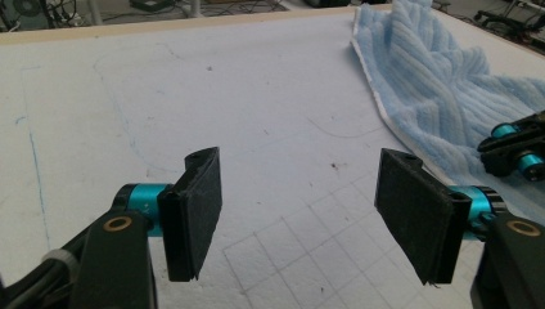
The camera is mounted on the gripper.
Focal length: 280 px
Q1. The spot at pixel (397, 258) — depth, in inches?
A1. 6.2 inches

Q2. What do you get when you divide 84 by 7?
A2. 84 divided by 7 is 12.

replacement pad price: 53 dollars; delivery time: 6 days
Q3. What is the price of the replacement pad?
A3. 53 dollars

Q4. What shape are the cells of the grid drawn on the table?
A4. The grid cells are four-sided, like squares or rectangles.

Q5. From this vantage point, how far off is the spot at pixel (366, 166), in inches?
A5. 8.2 inches

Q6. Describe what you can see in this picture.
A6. Two black gripper fingers with teal parts reach over a white table marked with drawn lines, with a light blue striped towel on the right and some equipment in the background.

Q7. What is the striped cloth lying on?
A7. The white table surface

Q8. ok so the spot at pixel (80, 193) and the towel at (438, 71), which one is further away from the camera in this shot
A8. the towel at (438, 71)

